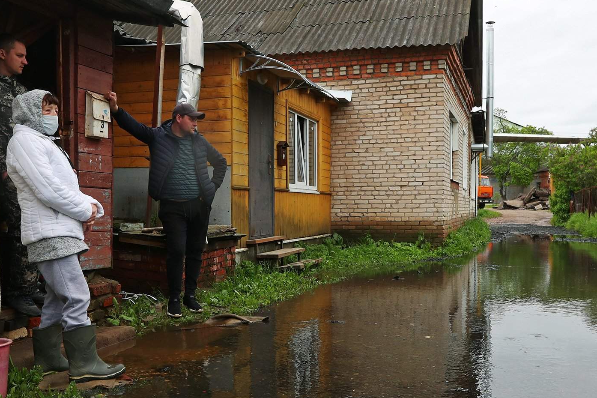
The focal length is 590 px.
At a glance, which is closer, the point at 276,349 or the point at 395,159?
the point at 276,349

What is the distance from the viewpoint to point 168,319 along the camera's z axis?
5.38 metres

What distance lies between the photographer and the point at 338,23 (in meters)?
13.1

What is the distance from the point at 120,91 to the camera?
26.7 ft

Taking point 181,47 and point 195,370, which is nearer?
point 195,370

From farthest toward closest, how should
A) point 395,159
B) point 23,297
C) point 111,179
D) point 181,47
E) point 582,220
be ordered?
1. point 582,220
2. point 395,159
3. point 181,47
4. point 111,179
5. point 23,297

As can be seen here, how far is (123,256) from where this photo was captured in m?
6.35

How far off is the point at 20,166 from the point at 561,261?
9.84m

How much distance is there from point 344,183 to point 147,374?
29.1ft

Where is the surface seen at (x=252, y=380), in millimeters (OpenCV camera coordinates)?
(-296, 1160, 3748)

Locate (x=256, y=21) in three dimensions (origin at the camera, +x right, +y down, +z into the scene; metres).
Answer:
(-1.00, -4.22, 14.07)

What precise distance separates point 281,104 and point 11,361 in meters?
6.68

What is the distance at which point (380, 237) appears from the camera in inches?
479

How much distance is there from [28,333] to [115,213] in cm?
390

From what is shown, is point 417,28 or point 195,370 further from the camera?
point 417,28

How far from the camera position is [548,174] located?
53.1 meters

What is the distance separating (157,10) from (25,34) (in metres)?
1.17

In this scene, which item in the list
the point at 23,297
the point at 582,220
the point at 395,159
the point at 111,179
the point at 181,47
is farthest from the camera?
the point at 582,220

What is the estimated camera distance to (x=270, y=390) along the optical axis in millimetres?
3571

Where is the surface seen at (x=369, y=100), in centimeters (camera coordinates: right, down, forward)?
(148, -205, 1226)

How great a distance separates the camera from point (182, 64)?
6802mm

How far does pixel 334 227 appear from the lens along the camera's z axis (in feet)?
40.8

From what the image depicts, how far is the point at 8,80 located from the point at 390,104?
8.83 metres
